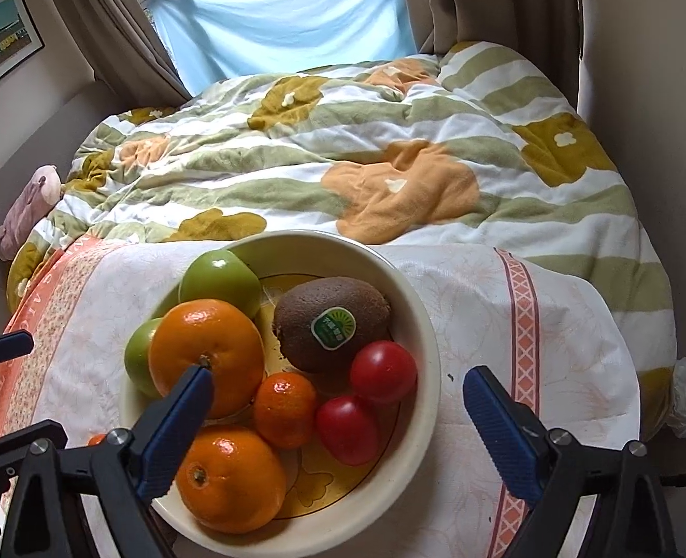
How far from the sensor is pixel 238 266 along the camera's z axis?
0.600ft

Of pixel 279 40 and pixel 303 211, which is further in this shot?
pixel 279 40

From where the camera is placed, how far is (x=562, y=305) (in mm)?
161

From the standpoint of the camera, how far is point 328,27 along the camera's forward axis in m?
1.005

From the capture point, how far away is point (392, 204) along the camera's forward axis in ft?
1.624

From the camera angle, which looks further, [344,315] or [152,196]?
[152,196]

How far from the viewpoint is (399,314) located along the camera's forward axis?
166 mm

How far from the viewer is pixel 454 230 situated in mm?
455

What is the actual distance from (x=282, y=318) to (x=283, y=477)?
8.1cm

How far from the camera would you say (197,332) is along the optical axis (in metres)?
0.132

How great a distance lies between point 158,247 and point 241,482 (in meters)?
0.299

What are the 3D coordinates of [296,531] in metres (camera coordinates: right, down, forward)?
(-0.021, 0.120, 0.115)

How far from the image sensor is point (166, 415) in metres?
0.077

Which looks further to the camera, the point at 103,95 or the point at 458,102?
the point at 103,95

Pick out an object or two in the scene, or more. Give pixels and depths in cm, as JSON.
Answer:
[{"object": "large orange", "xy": [206, 356], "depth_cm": 12.8}, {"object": "cream bowl", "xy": [427, 337], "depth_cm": 14.8}, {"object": "stickered kiwi", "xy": [331, 324], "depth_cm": 15.1}, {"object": "small mandarin", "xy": [285, 410], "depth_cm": 13.4}]

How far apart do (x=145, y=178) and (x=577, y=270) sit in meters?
1.044

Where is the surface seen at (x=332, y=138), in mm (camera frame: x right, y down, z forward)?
(-22, -301, 634)

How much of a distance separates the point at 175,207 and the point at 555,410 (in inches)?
32.12
